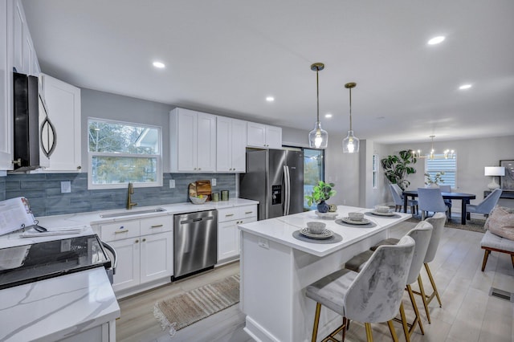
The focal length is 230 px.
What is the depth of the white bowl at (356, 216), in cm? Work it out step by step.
Edge pixels: (348, 216), (364, 216)
True span ≈ 15.2 cm
Apparent span = 364 - 348 = 16 px
Depth = focal length * true span / apparent span = 230 * 15.2 / 16 = 218.5 cm
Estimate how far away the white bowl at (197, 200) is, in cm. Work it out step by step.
Edge pixels: (189, 199), (207, 197)
True span ≈ 26.9 cm
Apparent span = sqrt((207 - 189)^2 + (199 - 197)^2) = 18 px
Depth = focal length * true span / apparent span = 230 * 26.9 / 18 = 343.7 cm
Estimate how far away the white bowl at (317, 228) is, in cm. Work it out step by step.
Edge pixels: (307, 227), (325, 227)
True span ≈ 14.5 cm
Apparent span = 325 - 307 = 18 px
Depth = focal length * true span / apparent span = 230 * 14.5 / 18 = 185.3 cm
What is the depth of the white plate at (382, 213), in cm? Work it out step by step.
Edge pixels: (371, 213), (396, 214)
True span ≈ 27.2 cm
Apparent span = sqrt((396 - 371)^2 + (214 - 213)^2) = 25 px
Depth = focal length * true span / apparent span = 230 * 27.2 / 25 = 250.2 cm
